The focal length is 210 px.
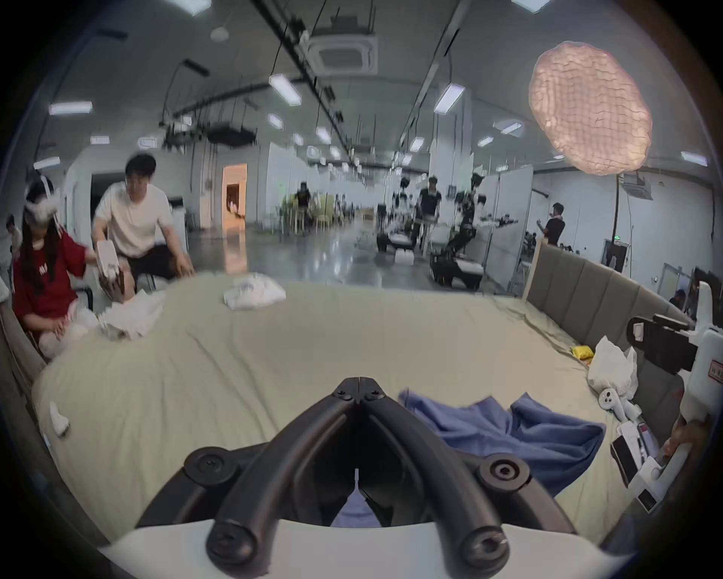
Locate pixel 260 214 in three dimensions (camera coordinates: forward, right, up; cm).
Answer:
(608.6, -325.9, 243.4)

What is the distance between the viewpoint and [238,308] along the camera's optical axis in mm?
683

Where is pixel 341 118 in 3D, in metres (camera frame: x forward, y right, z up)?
(5.496, -0.673, 5.610)

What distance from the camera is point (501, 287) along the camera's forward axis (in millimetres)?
2675

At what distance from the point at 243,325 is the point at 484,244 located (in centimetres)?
380.1

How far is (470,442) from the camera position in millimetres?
298

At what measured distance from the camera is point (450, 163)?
4.856 meters

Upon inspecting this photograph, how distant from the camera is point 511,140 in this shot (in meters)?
4.795

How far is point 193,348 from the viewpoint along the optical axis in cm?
44.4

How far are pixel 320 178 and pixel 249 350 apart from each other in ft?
22.700

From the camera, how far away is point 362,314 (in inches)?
29.08

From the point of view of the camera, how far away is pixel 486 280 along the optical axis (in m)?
2.983

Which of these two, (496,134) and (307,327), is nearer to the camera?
(307,327)

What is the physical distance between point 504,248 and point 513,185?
94.2 cm

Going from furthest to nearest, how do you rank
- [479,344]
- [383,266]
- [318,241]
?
[318,241] → [383,266] → [479,344]

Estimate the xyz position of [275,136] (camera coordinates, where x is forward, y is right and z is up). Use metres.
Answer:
(5.418, -2.808, 5.019)

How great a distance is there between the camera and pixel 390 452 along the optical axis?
0.209ft

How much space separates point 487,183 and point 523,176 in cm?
114.2

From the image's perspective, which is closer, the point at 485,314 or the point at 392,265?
the point at 485,314

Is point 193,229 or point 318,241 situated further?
point 193,229

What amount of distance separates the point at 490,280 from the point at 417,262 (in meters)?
1.285

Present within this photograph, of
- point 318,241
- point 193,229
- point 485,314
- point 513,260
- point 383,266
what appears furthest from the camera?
point 193,229

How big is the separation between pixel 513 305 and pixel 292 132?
7576mm
